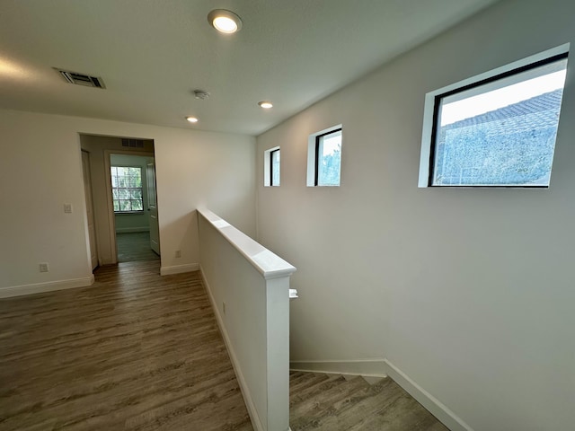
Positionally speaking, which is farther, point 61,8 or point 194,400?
point 194,400

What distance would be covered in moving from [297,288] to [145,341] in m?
1.86

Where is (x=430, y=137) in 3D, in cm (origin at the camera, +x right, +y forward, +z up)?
(100, 162, 54)

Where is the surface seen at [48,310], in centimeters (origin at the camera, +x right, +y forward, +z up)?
(-292, 284, -115)

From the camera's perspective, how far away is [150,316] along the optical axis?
2.72 meters

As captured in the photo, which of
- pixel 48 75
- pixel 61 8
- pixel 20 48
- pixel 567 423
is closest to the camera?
pixel 567 423

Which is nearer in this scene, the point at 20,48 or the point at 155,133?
the point at 20,48

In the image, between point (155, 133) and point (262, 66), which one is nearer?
point (262, 66)

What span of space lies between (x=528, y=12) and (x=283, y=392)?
2267 mm

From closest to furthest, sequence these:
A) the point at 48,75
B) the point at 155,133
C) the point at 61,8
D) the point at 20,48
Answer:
1. the point at 61,8
2. the point at 20,48
3. the point at 48,75
4. the point at 155,133

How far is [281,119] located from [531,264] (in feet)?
10.0

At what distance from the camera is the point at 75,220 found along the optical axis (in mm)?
3443

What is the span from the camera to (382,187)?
1898mm

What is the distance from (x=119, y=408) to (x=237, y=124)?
11.3 ft

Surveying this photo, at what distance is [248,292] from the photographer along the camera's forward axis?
1.47m

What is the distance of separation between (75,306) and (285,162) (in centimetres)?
329

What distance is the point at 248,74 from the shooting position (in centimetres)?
201

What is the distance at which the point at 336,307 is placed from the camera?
2.53 m

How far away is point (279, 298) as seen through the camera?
3.89 ft

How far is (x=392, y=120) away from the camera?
5.89 ft

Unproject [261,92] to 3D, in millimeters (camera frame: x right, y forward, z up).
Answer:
(-263, 2395, 1261)

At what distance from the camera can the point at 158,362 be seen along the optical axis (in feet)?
6.59

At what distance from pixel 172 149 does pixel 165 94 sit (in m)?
1.60
